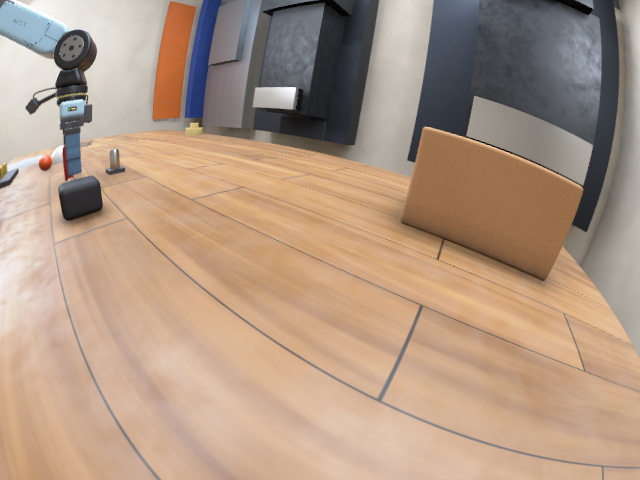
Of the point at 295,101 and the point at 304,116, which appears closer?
the point at 295,101

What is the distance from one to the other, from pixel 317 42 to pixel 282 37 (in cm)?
25.8

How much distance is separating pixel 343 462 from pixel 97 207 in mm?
329

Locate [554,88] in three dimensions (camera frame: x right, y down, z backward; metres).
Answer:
(0.913, -0.590, -0.549)

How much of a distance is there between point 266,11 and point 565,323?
1.835 metres

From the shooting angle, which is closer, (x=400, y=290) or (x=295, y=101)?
(x=400, y=290)

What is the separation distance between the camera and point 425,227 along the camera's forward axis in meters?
0.303

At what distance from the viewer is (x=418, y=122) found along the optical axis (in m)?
1.156

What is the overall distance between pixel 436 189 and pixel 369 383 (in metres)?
0.246

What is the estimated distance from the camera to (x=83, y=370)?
7.3 centimetres

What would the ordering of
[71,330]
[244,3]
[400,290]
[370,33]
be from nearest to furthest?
[71,330]
[400,290]
[370,33]
[244,3]

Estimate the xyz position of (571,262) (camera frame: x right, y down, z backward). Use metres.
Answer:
(0.498, 0.045, -0.322)

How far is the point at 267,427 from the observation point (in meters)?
0.082

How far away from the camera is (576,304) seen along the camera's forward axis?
0.190 metres

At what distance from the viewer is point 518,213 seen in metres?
0.232

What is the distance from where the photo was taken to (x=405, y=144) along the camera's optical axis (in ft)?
4.578

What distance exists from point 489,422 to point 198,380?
14.6cm

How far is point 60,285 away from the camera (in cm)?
11.2

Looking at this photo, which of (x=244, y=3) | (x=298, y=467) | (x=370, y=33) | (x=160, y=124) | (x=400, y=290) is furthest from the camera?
(x=160, y=124)

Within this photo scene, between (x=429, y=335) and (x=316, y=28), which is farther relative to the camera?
(x=316, y=28)

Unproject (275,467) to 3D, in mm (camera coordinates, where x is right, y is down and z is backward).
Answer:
(-17, 85, -66)

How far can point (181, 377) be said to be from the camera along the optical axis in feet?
0.305

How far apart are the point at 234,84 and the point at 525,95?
1.963 metres
